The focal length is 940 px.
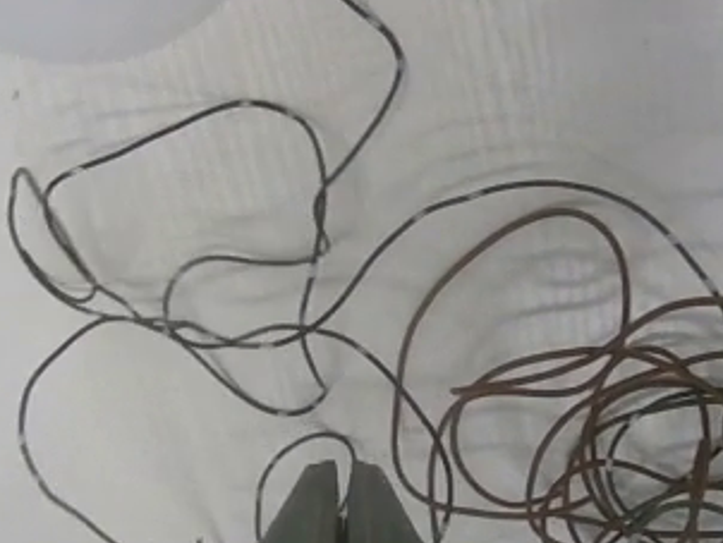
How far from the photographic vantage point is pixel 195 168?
25.2cm

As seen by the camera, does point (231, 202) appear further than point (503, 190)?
Yes

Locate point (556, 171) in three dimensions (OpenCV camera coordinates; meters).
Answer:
(0.046, -0.023, 0.223)

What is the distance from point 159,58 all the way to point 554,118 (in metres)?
0.10

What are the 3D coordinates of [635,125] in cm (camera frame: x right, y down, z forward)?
(6.1, -3.2, 21.5)

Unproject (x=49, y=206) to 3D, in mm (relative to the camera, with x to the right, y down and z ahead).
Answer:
(-90, -18, 271)

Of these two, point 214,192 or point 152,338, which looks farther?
point 152,338

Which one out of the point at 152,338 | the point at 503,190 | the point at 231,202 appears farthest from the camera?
the point at 152,338

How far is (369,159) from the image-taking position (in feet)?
0.78

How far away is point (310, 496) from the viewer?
0.12 meters

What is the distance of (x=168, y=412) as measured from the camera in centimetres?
28.2

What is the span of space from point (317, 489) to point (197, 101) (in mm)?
146

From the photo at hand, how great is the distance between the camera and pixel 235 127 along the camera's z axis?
24.5cm

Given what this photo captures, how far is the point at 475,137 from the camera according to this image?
227 millimetres

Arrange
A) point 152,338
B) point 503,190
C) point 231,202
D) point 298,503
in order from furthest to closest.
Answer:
point 152,338, point 231,202, point 503,190, point 298,503

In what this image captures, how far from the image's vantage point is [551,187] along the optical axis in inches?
8.85

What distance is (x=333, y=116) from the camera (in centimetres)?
23.6

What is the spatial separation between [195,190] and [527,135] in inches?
3.54

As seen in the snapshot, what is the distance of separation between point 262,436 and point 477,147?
108mm

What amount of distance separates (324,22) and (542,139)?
5.9 centimetres

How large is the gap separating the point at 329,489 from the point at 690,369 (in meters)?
0.13

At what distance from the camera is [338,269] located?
0.25 m
